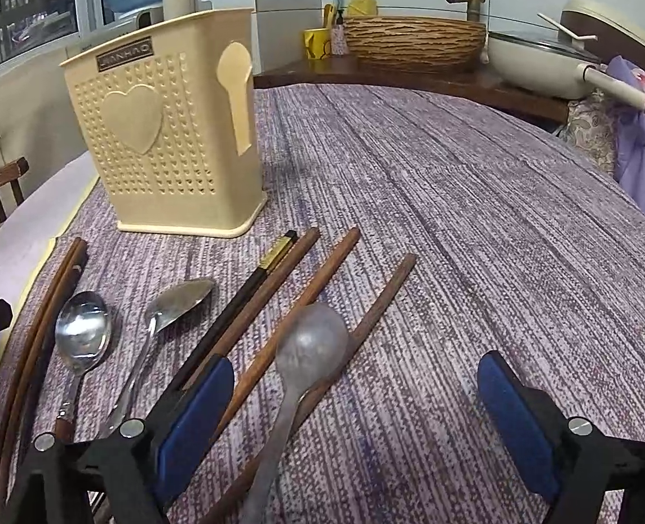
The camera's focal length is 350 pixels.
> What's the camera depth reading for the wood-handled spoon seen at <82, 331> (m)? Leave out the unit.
0.160
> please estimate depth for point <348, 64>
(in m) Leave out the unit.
0.842
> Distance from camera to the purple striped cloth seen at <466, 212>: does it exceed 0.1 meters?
yes
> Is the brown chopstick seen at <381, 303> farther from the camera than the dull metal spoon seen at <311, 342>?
yes
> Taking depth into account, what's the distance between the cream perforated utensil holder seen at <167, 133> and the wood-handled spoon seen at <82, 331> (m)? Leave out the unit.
0.131
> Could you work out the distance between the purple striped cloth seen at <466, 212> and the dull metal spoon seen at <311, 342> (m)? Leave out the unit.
0.169
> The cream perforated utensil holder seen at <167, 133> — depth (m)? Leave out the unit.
0.198
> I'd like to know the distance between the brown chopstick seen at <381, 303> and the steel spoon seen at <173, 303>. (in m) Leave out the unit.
0.114
